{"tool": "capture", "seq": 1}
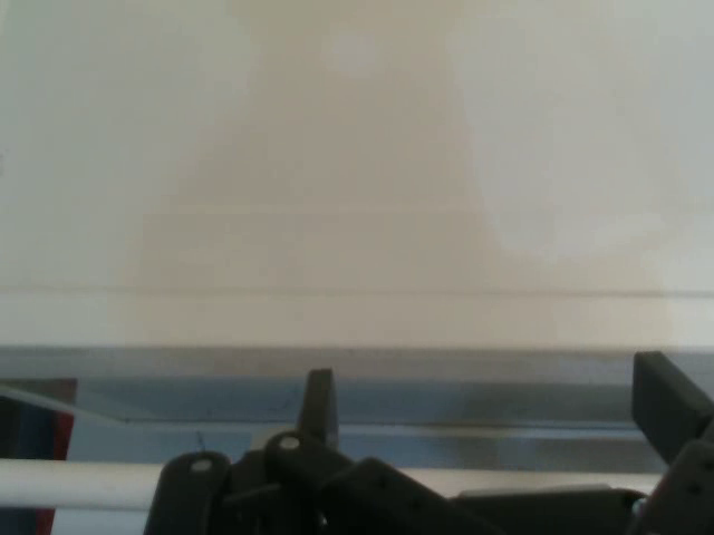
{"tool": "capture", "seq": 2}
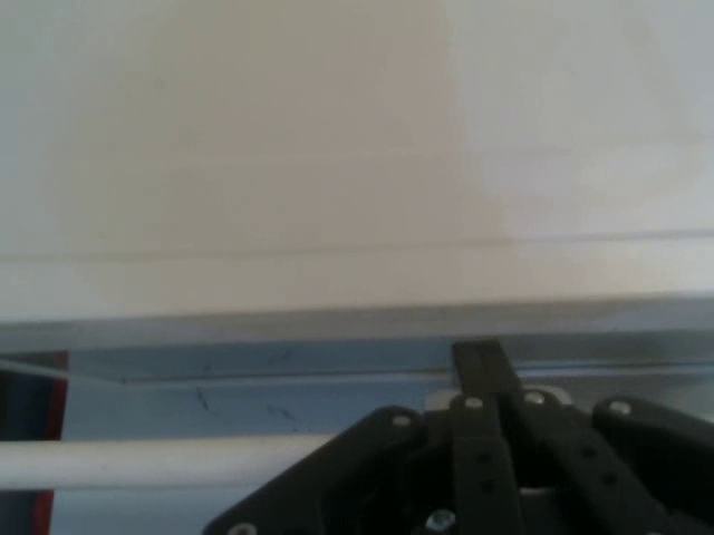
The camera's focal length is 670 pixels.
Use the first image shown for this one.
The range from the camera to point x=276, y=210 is twenty-five centimetres.
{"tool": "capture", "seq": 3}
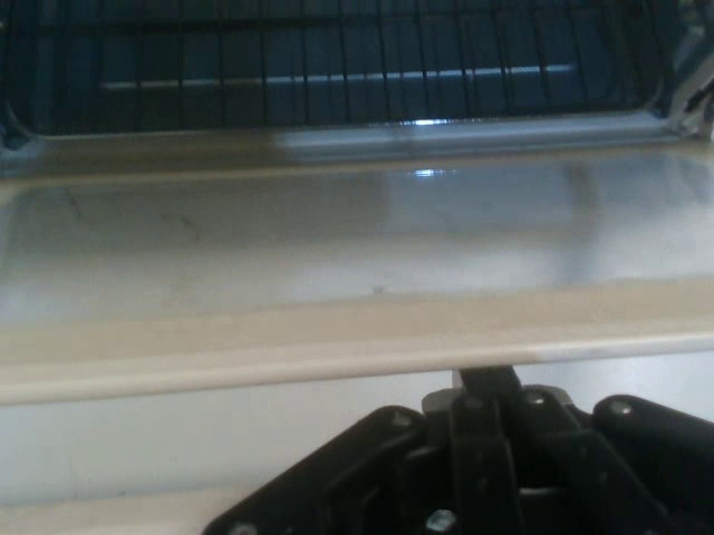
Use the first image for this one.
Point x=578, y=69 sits twenty-seven centimetres from the camera.
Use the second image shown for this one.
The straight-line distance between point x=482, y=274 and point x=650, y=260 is five centimetres.
